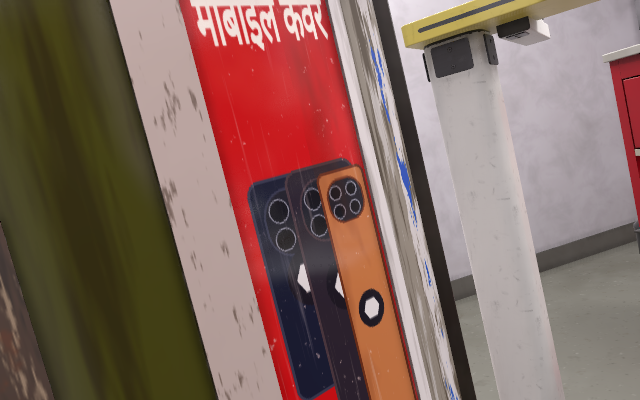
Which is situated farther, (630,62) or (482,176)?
(630,62)

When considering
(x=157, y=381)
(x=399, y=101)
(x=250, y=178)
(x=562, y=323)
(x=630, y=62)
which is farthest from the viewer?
(x=562, y=323)

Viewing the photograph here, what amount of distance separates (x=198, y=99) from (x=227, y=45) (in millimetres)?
43

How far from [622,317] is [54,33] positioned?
2.172 metres

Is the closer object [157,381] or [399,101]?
[157,381]

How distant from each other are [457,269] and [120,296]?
7.984ft

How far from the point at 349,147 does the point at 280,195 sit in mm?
69

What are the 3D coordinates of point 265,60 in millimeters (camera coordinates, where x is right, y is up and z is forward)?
(-34, 88, 325)

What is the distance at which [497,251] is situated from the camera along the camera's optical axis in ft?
2.499

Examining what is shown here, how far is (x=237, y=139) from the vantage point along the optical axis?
0.309 metres

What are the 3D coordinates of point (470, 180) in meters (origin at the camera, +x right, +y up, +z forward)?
(0.221, 0.029, 0.760)

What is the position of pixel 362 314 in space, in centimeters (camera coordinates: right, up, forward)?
(3.0, -8.0, 36.0)

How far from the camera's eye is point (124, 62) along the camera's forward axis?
0.268m

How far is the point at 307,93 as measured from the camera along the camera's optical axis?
344 mm

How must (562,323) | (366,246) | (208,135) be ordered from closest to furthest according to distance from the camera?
(208,135), (366,246), (562,323)

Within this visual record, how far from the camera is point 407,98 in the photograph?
39.8 cm

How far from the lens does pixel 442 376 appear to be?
0.406 m

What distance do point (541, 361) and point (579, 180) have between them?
220.8 cm

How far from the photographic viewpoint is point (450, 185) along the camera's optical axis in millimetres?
2520

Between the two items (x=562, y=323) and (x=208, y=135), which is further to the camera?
(x=562, y=323)

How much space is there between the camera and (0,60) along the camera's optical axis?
233mm

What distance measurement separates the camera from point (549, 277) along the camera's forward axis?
2547 mm

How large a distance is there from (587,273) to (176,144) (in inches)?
102.74
